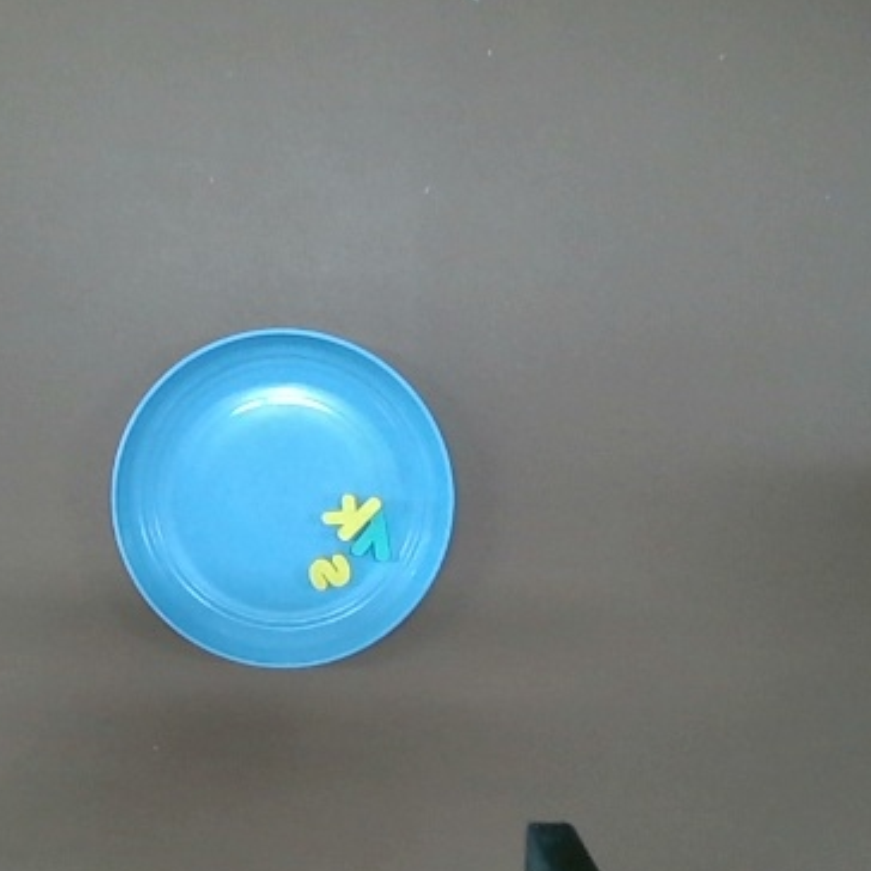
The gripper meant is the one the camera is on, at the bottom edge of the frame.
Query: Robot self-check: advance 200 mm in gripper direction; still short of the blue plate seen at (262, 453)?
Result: Yes
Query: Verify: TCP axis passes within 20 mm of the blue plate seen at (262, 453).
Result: No
